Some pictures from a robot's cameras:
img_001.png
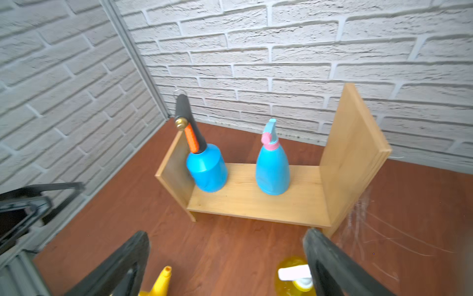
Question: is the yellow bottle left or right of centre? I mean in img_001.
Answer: Left

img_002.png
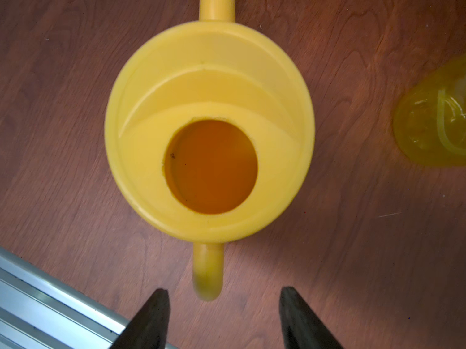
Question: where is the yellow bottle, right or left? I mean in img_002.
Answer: Right

